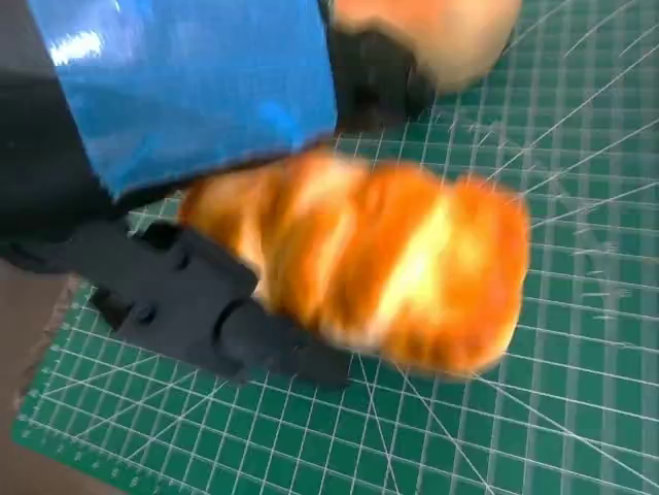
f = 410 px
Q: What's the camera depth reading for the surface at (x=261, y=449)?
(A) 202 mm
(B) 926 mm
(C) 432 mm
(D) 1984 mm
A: A
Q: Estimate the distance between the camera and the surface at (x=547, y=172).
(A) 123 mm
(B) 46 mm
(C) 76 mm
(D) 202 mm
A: D
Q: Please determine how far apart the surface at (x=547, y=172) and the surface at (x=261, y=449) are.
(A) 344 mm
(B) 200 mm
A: B
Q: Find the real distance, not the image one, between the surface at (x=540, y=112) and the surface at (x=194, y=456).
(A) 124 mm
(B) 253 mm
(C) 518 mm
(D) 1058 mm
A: B
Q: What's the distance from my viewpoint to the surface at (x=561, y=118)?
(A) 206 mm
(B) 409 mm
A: A
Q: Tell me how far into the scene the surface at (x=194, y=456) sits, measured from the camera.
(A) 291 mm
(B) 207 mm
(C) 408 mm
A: B
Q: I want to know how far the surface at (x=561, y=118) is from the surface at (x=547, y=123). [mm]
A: 7 mm
